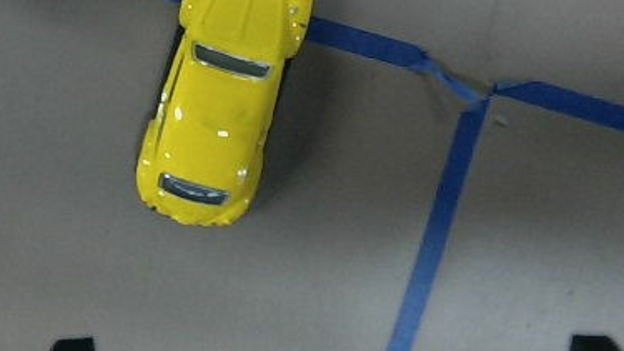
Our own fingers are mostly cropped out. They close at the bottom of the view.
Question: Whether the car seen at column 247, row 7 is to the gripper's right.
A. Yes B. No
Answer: B

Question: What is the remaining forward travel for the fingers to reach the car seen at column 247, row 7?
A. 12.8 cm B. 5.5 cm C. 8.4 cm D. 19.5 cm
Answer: A

